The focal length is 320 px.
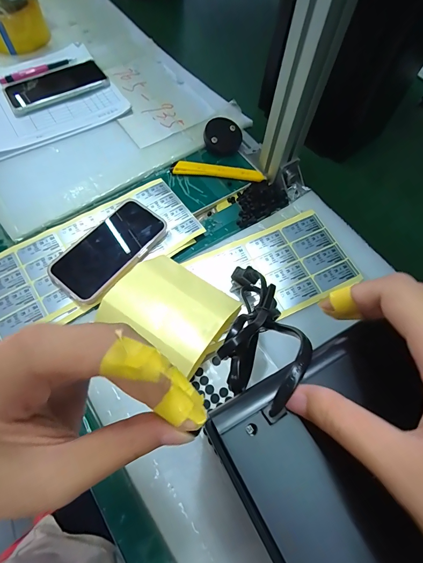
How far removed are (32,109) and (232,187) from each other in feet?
1.15

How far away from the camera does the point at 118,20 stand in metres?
0.59

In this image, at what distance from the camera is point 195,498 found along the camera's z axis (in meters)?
0.30

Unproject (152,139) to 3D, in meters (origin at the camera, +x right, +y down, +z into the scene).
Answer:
(-0.093, -0.224, 0.496)

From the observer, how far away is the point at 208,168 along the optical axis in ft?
1.55

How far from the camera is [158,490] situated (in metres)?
0.30

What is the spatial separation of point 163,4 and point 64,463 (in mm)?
938

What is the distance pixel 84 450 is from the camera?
12.8 cm

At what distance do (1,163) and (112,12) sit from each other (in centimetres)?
37.7

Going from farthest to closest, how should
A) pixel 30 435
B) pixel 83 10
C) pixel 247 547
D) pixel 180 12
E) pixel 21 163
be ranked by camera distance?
pixel 180 12 → pixel 83 10 → pixel 21 163 → pixel 247 547 → pixel 30 435

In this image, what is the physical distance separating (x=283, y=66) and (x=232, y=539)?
48.7 centimetres

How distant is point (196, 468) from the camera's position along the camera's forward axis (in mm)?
315

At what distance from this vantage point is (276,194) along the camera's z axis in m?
0.46

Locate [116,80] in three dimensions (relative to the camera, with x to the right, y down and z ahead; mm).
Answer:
(-165, -351, 552)

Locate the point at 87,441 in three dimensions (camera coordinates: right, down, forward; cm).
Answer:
(-5.1, 6.5, 13.0)

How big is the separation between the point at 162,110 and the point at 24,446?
53.0 centimetres

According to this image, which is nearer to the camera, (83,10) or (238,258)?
(238,258)

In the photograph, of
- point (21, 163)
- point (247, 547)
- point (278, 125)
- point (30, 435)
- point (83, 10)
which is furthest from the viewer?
point (83, 10)

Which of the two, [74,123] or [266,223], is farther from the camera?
[74,123]

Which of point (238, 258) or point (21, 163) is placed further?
point (21, 163)

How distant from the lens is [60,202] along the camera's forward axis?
435 millimetres

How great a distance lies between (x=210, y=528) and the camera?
0.964 ft

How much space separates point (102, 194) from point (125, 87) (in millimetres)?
236
